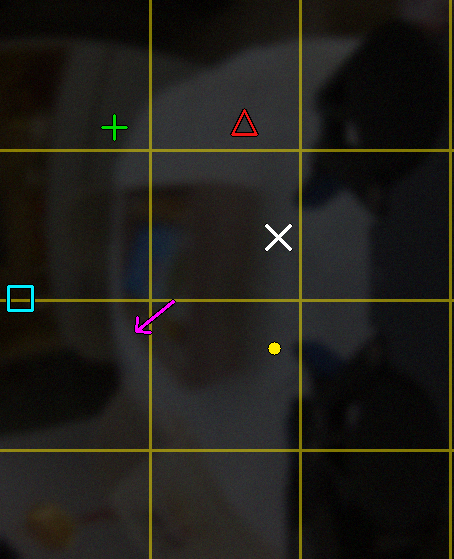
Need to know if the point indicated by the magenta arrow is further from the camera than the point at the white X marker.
Yes
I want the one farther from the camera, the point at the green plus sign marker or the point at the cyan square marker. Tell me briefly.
The farther one is the point at the cyan square marker.
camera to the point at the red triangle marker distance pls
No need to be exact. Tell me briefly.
22 cm from the camera.
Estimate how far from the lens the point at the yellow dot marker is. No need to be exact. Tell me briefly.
Its depth is about 23 cm.
